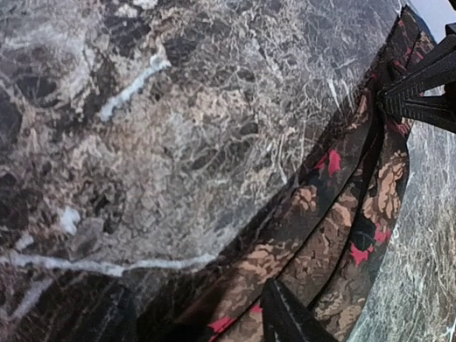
the fabric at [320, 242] depth value:
13.5cm.
lateral correction for the fabric:
Right.
